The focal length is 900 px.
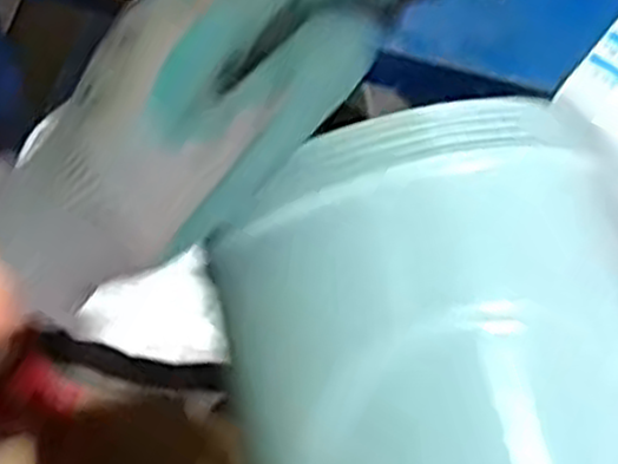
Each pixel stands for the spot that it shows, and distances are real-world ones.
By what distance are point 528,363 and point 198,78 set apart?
146 millimetres

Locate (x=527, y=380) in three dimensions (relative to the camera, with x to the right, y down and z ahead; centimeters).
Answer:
(7.3, 4.9, 31.6)

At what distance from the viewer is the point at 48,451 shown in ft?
3.184

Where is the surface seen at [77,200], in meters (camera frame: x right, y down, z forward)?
(-0.076, -0.010, 0.293)

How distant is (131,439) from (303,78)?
76.3cm

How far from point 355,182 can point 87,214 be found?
90mm

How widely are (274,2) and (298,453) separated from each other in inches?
5.78

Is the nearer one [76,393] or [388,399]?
[388,399]

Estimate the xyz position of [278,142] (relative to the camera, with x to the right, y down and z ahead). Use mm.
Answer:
(-9, -27, 271)

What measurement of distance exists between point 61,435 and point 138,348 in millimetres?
170

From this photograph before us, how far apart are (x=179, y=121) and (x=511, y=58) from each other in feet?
1.179

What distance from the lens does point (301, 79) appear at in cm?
26.2

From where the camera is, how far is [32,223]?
298 millimetres

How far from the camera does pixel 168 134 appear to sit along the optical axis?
27.9 centimetres

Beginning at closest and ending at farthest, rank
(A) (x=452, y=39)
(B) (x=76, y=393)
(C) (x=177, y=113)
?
(C) (x=177, y=113), (A) (x=452, y=39), (B) (x=76, y=393)

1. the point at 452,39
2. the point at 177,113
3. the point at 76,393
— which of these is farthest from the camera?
the point at 76,393

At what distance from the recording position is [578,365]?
0.324 metres

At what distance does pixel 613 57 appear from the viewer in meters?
0.589

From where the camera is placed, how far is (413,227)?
30.2 cm

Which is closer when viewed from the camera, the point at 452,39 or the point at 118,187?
the point at 118,187

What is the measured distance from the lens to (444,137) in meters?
0.312

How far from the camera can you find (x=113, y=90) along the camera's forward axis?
0.283 metres
